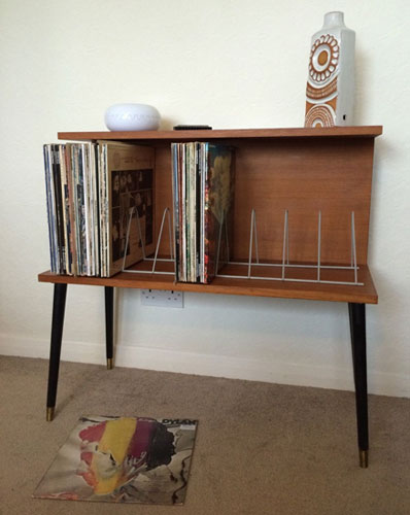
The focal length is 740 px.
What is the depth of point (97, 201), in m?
1.710
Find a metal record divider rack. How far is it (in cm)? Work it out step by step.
Location: (251, 245)
Edge pixels: (126, 243), (356, 262)
Apparent size = √((356 - 126)² + (262 - 243)²) = 231 px
Real size ≈ 58.0 cm
Distance = focal length × real size / apparent size = 740 × 58.0 / 231 = 185.8 cm
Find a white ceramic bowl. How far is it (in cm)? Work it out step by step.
Location: (132, 117)
Edge pixels: (104, 116), (160, 118)
Apparent size = √((160 - 104)² + (118 - 116)²) = 56 px
Real size ≈ 13.2 cm
Distance = focal length × real size / apparent size = 740 × 13.2 / 56 = 174.4 cm
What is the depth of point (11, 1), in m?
2.009
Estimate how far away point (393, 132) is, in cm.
183.0
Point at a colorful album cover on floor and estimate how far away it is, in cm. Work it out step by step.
Location: (122, 461)
Edge pixels: (45, 474), (192, 451)
Apparent size = √((192 - 45)² + (474 - 451)²) = 149 px
Real size ≈ 33.6 cm
Distance = focal length × real size / apparent size = 740 × 33.6 / 149 = 166.9 cm
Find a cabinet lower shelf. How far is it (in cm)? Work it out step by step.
Location: (236, 286)
Edge pixels: (38, 277), (375, 293)
Apparent size = √((375 - 38)² + (293 - 277)²) = 337 px
Real size ≈ 74.0 cm
Distance = focal length × real size / apparent size = 740 × 74.0 / 337 = 162.5 cm
